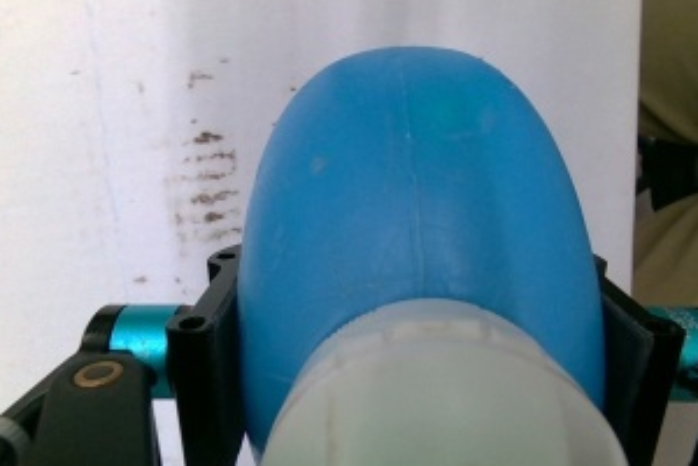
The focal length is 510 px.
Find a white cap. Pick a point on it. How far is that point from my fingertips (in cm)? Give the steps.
Where the fingertips would meet: pixel (399, 301), depth ≈ 11.4 cm
White cap: pixel (443, 446), depth ≈ 5.7 cm
Forward = object depth - fingertip depth = 5.7 - 11.4 = -5.7 cm
Right of the fingertips ≈ 0.0 cm
Down from the fingertips ≈ 1.3 cm
Straight-line distance = √(forward² + right² + down²) = √((-5.7)² + 0.0² + 1.3²) = 5.8 cm
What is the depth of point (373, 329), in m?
0.069
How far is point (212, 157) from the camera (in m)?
0.291
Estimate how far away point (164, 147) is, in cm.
29.2
